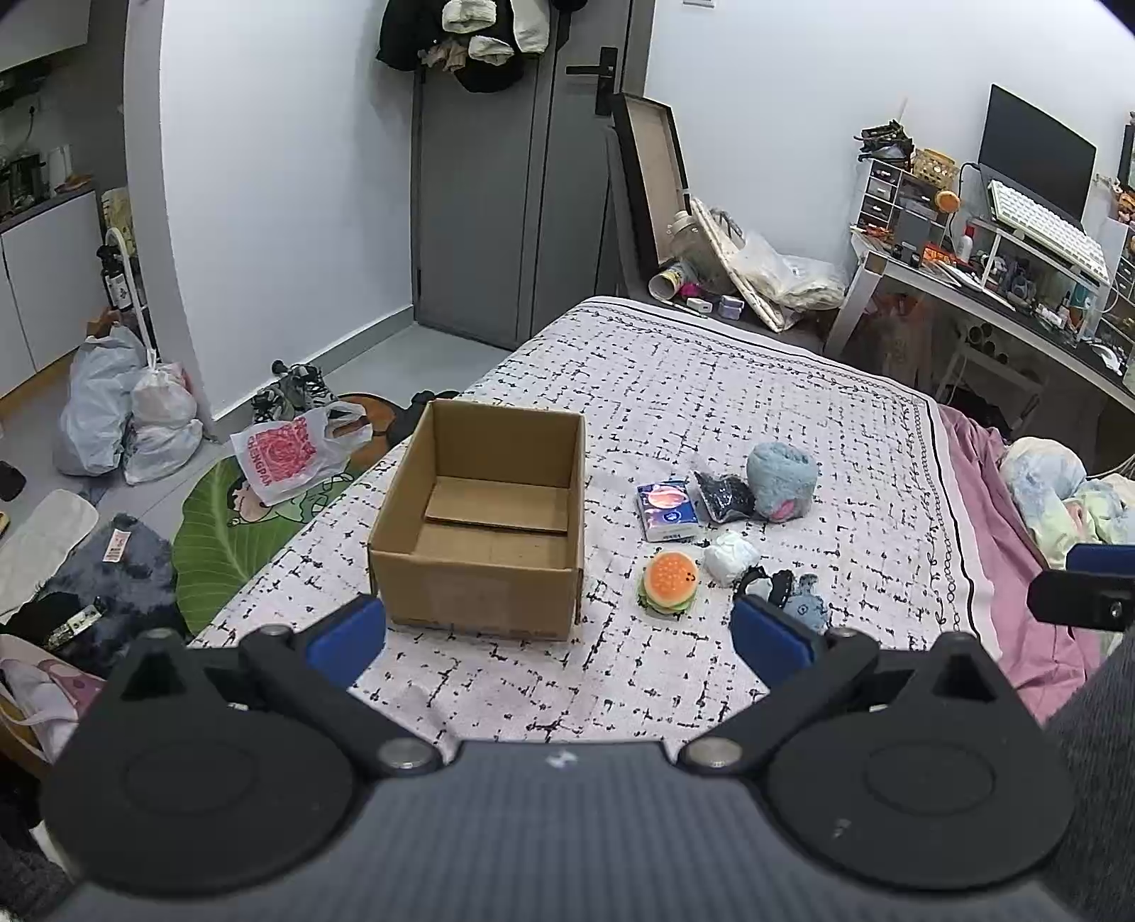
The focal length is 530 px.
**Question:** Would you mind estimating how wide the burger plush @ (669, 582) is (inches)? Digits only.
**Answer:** 2.0

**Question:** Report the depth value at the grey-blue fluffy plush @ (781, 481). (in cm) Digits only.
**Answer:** 50.3

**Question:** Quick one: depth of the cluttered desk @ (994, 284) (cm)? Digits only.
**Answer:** 82.3

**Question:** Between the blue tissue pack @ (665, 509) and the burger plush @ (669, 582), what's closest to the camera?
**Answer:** burger plush

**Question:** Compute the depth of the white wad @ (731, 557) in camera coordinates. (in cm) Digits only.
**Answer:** 47.0

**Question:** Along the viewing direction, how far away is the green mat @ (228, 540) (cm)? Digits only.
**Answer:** 100.9

